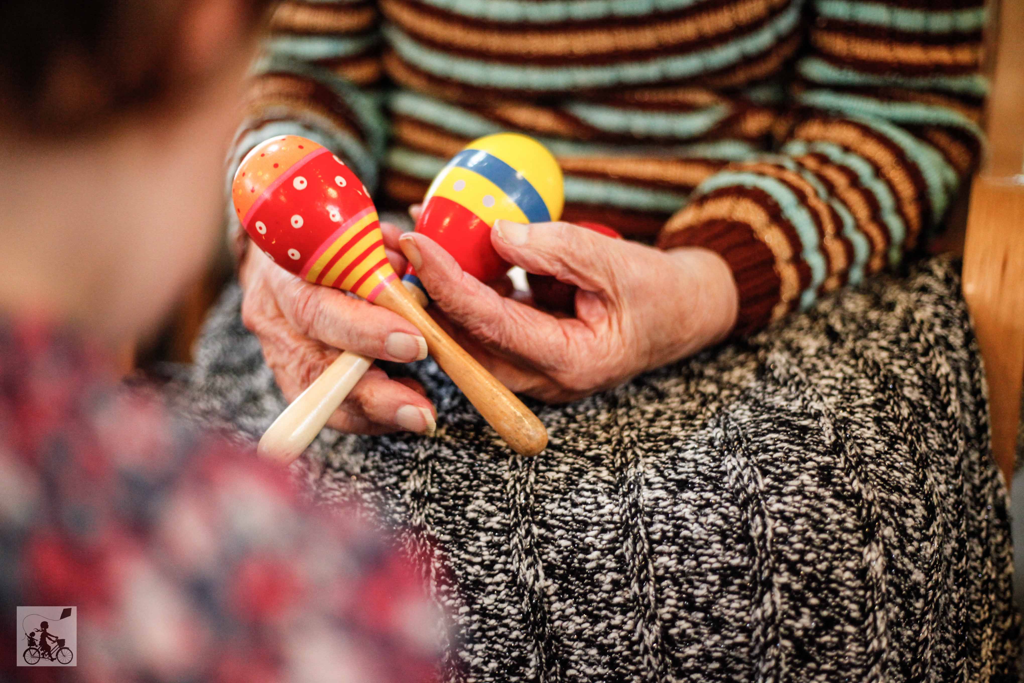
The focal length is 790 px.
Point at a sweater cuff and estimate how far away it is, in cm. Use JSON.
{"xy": [741, 266], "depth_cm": 36.7}
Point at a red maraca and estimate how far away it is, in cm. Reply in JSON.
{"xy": [354, 261], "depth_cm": 30.4}
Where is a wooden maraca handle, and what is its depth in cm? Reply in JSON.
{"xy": [470, 376], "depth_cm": 29.9}
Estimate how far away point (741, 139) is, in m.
0.446
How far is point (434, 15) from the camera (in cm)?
43.7
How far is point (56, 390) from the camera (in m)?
0.208
